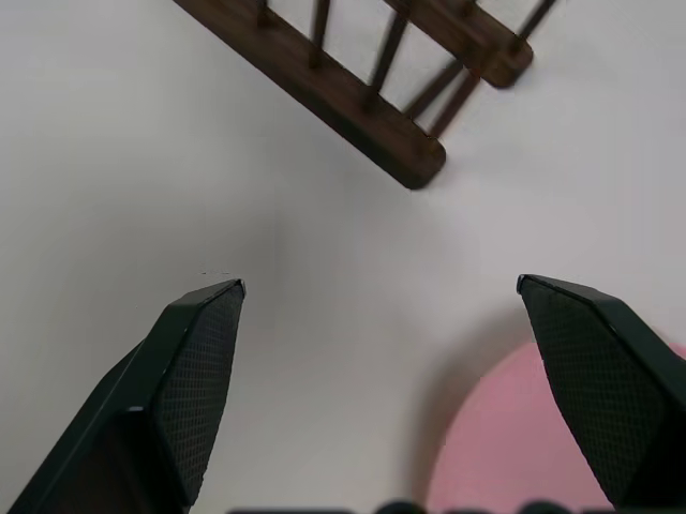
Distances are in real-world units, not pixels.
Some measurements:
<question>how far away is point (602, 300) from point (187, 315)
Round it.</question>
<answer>Roughly 8 centimeters.</answer>
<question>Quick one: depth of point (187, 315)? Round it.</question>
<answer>Roughly 7 centimeters.</answer>
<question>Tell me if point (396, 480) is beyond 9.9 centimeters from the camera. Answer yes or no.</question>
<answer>yes</answer>
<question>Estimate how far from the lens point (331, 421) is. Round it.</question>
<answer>Close to 19 centimeters.</answer>
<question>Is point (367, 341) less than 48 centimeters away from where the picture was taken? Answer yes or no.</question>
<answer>yes</answer>
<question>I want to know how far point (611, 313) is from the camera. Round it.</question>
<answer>Maybe 7 centimeters.</answer>
